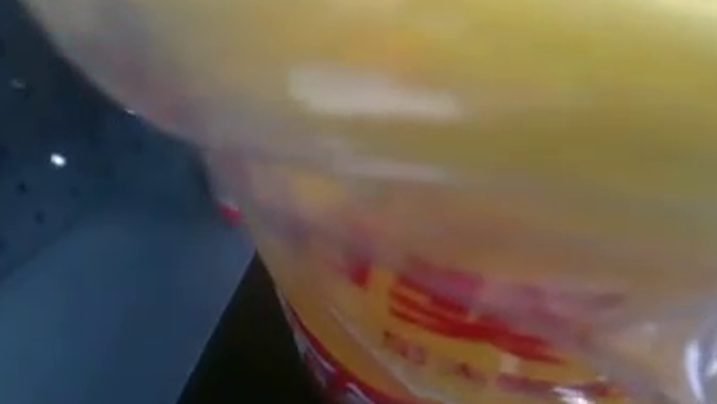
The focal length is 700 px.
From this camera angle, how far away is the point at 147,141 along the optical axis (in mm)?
423

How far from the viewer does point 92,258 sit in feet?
1.24

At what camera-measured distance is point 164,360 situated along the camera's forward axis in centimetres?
33.8

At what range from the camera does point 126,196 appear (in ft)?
1.35

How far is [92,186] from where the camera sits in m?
0.40

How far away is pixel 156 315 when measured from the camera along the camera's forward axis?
1.163 ft

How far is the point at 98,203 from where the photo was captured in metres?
0.40

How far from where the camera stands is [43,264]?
376 mm

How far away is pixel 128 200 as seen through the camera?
40.8 centimetres

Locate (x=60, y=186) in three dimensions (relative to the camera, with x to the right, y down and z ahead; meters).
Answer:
(-0.158, -0.008, 0.378)
